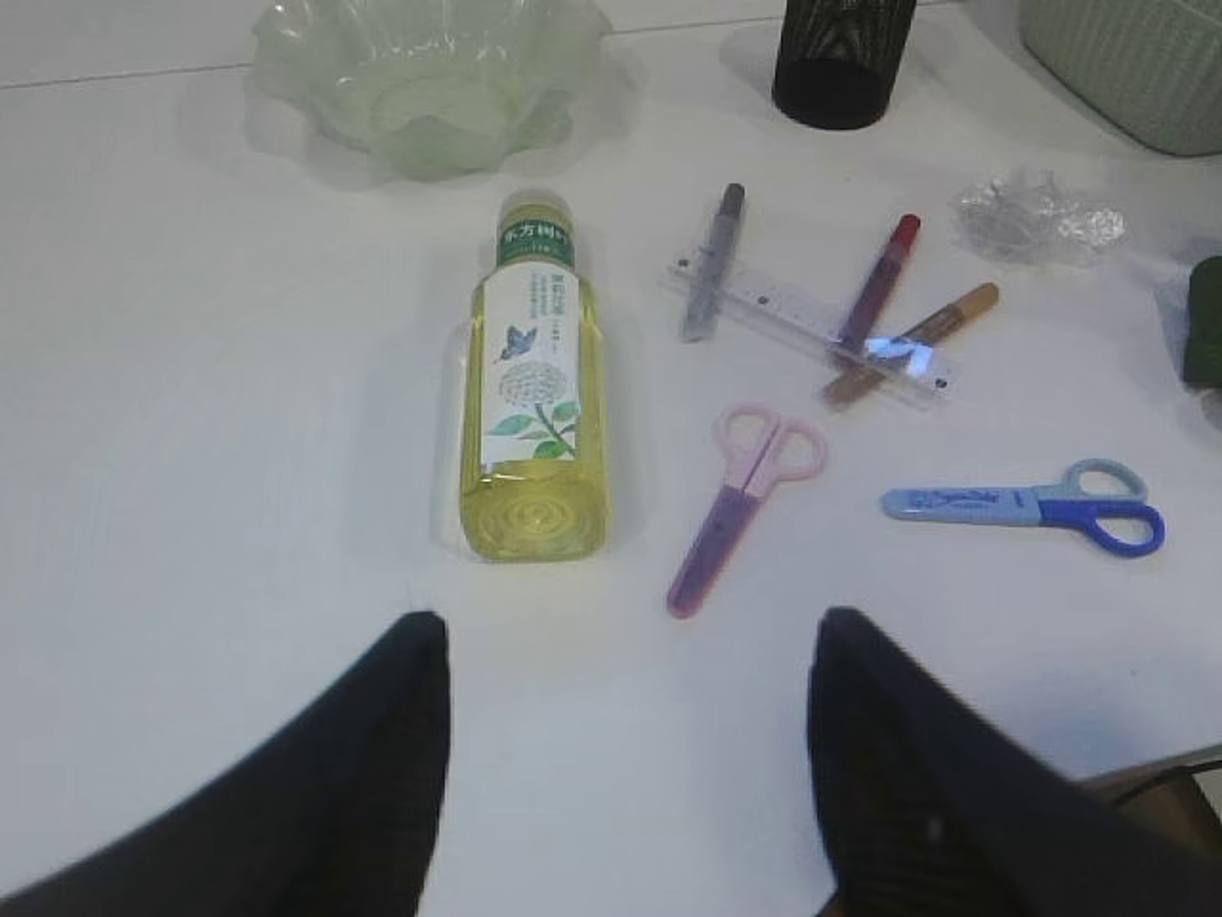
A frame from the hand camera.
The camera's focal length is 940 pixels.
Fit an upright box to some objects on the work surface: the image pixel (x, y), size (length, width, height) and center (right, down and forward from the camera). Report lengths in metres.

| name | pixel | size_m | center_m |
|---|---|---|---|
| yellow tea bottle | [533, 488] | [0.198, 0.058, 0.064] | [-0.036, -0.046, 0.442] |

